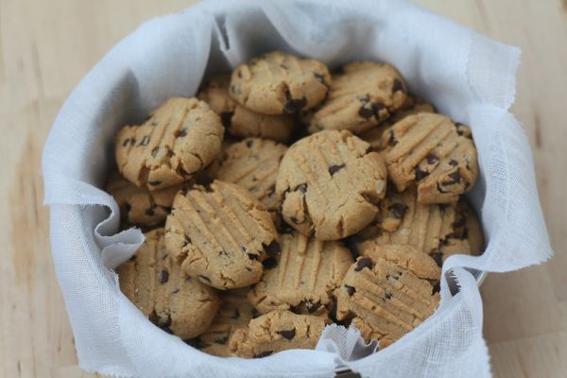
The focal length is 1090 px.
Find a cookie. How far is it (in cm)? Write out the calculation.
Position in the image: (220, 235)
Edge pixels: (173, 205), (262, 261)
Size in the image = sqrt((262 - 173)**2 + (261 - 205)**2) = 105 px
Actual size ~ 5.0 cm
Distance from the camera = focal length * actual size / size in the image = 1090 * 5.0 / 105 = 51.9 cm
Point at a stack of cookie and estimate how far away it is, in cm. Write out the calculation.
Position in the image: (294, 205)
Edge pixels: (124, 225), (475, 177)
Size in the image = sqrt((475 - 124)**2 + (225 - 177)**2) = 354 px
Actual size ~ 17.3 cm
Distance from the camera = focal length * actual size / size in the image = 1090 * 17.3 / 354 = 53.3 cm
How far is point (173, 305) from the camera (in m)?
0.52
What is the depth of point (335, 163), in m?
0.53
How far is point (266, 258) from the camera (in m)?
0.52
